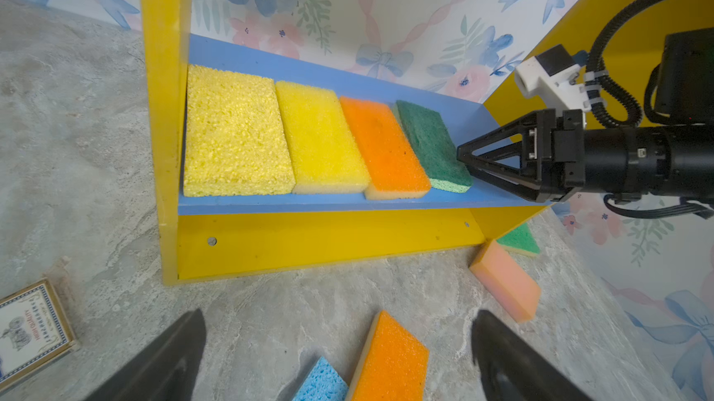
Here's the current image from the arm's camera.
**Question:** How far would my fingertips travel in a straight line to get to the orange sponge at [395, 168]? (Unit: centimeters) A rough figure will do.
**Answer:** The gap is 19 centimeters.

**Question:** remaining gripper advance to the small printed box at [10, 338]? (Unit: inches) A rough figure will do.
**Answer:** Around 3 inches forward.

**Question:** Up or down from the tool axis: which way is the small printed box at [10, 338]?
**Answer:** Go down.

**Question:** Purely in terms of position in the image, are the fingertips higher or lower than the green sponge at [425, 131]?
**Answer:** The fingertips are lower in the image.

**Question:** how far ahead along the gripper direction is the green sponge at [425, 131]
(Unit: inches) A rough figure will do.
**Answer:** It's 10 inches.

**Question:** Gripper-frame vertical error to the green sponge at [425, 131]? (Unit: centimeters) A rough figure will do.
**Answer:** Go 3 centimeters down.

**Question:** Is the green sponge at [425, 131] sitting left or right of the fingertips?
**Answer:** Right!

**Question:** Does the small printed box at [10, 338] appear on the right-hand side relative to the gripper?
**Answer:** No

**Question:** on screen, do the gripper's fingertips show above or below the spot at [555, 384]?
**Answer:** The gripper's fingertips appear above the spot at [555, 384] in the picture.

